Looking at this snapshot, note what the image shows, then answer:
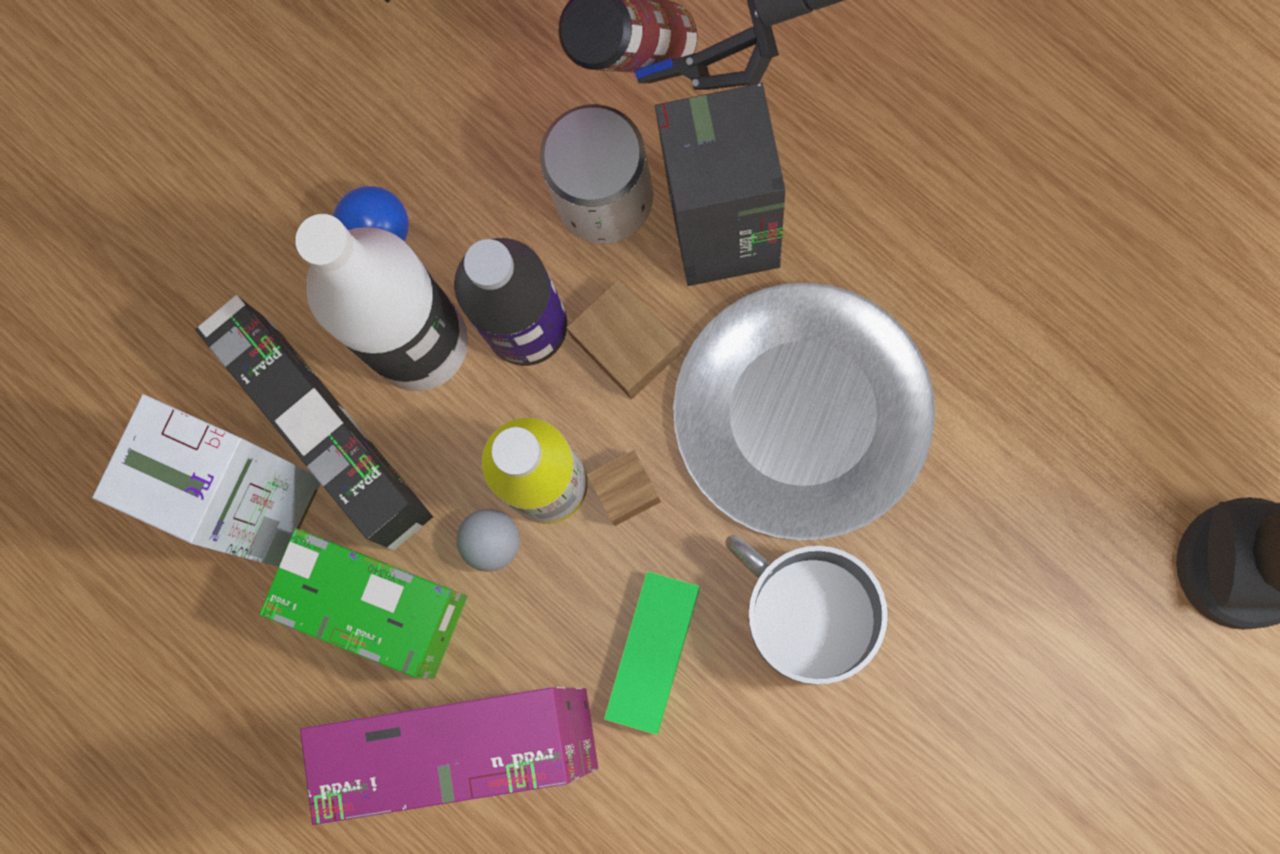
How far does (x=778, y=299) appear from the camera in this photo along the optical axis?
4.242ft

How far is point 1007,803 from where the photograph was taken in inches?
49.00

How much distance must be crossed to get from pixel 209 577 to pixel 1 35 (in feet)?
1.51

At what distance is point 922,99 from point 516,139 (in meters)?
0.31

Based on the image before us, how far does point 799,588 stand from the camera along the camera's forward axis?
4.174 feet

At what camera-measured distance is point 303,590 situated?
1.22 metres

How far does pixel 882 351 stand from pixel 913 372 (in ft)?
0.09

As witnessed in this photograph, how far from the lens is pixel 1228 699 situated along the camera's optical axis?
1.25 meters

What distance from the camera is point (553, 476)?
1160 mm

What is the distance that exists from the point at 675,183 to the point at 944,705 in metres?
0.43

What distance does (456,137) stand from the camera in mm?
1343

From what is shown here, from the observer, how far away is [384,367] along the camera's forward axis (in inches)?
48.08

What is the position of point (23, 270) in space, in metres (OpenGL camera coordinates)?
(-0.472, 0.120, -1.349)

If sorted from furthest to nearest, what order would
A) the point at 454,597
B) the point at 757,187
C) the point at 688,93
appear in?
the point at 688,93
the point at 454,597
the point at 757,187

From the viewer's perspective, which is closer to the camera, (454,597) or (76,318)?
(454,597)

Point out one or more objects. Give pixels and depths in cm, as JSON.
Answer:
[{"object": "can", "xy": [597, 173], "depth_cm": 121.8}]

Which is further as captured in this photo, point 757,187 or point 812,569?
point 812,569

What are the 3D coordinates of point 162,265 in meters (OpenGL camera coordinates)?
(-0.364, 0.123, -1.343)
